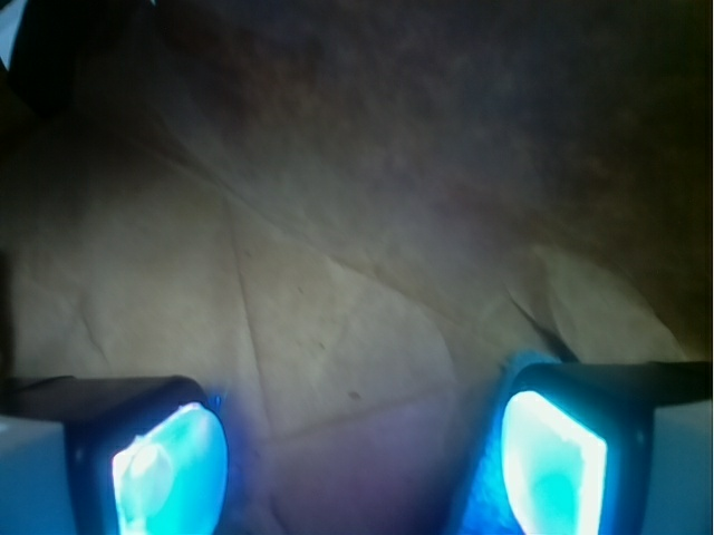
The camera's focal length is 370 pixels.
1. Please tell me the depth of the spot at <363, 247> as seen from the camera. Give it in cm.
The distance from the camera to the spot at <363, 247> comes out to 9 centimeters.
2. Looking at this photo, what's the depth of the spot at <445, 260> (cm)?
From the lens, the spot at <445, 260> is about 9 centimeters away.
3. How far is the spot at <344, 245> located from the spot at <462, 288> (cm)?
In the real scene, the spot at <344, 245> and the spot at <462, 288> are separated by 3 centimeters, point to point.
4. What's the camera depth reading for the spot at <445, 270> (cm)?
Looking through the camera, the spot at <445, 270> is about 9 centimeters away.
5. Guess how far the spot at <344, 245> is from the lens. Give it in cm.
The depth of the spot at <344, 245> is 9 centimeters.
